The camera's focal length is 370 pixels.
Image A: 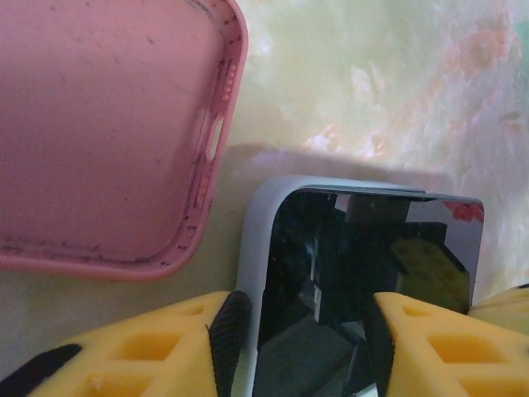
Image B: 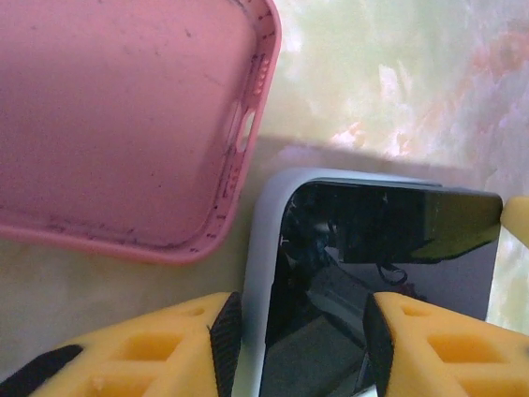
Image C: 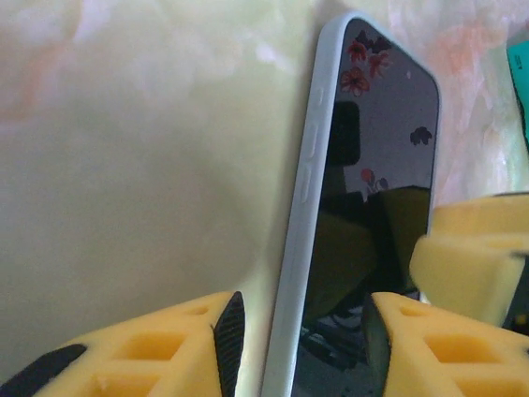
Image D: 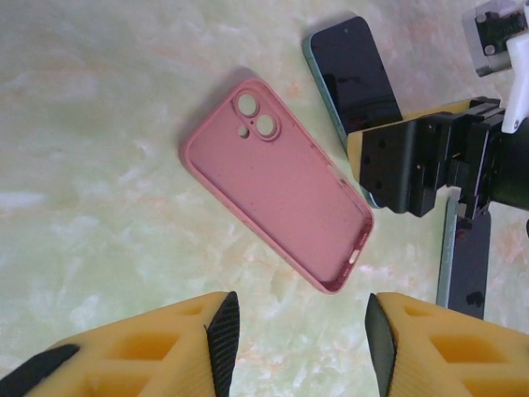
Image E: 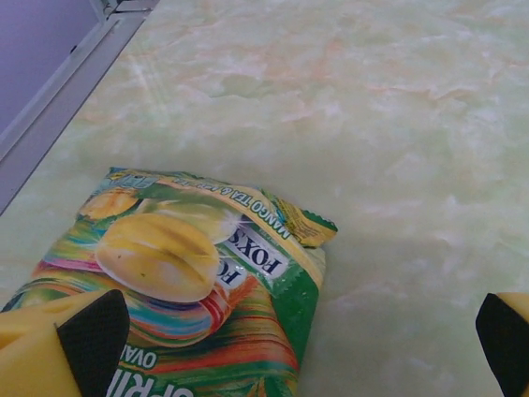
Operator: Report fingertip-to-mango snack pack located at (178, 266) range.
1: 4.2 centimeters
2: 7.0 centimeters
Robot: 2
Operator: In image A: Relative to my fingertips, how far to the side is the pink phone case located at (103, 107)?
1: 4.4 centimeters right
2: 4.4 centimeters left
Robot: 2
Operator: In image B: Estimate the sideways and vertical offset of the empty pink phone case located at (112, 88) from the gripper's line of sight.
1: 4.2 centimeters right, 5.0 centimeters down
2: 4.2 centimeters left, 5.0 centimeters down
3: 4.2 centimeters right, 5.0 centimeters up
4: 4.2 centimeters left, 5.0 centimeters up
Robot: 4
